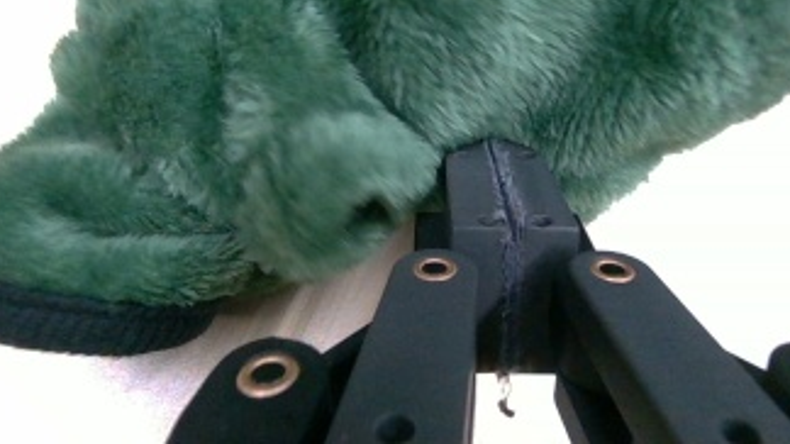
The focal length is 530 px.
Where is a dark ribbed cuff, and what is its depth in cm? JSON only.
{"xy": [59, 313], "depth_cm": 9.4}
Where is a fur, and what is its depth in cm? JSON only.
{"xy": [513, 18], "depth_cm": 10.0}
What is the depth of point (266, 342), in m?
0.061
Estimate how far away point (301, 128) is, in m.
0.096
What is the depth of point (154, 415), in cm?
10.5
